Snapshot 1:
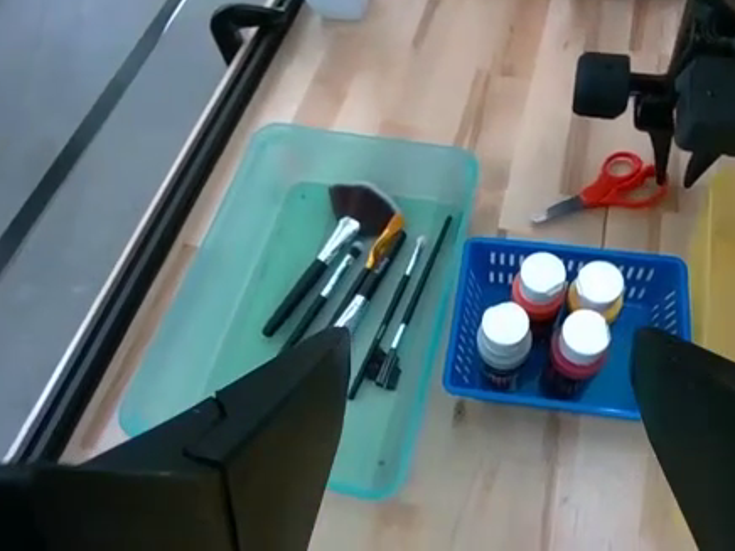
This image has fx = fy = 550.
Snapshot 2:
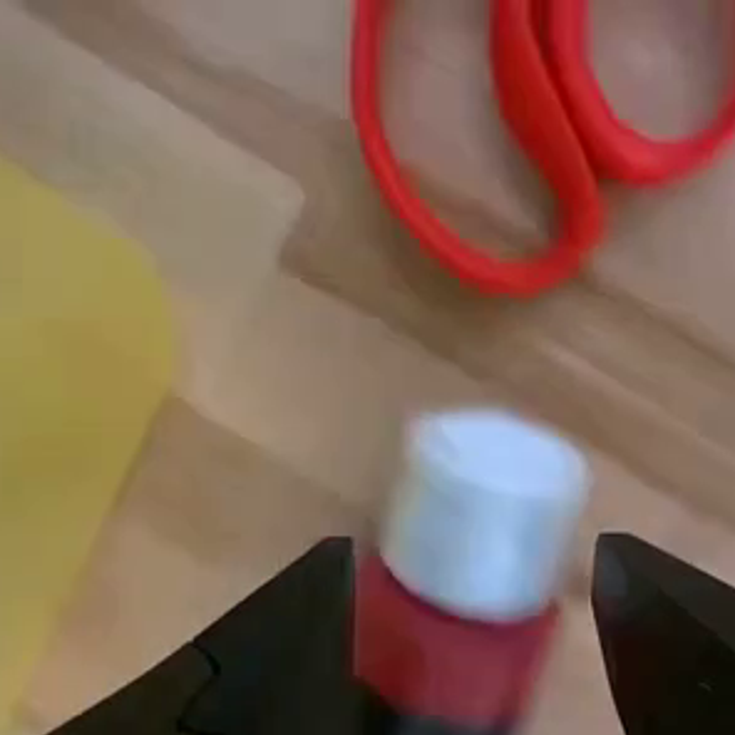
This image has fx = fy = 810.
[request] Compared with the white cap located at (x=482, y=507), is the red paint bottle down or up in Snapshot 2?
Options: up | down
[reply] down
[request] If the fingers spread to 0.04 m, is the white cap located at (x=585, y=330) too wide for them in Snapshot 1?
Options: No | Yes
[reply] No
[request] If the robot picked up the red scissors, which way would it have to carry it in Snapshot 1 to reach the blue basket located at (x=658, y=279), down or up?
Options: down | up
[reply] down
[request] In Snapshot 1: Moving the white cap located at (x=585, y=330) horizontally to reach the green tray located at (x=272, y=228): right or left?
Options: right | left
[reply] left
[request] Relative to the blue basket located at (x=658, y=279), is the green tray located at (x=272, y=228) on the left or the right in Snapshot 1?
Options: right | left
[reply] left
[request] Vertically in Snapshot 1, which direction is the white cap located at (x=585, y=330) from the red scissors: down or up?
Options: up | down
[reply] down
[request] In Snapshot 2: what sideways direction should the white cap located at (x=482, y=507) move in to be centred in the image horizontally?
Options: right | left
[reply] left
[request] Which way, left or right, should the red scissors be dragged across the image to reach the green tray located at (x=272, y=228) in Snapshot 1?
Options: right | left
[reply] left
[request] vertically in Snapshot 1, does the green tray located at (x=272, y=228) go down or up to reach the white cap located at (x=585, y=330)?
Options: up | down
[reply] down
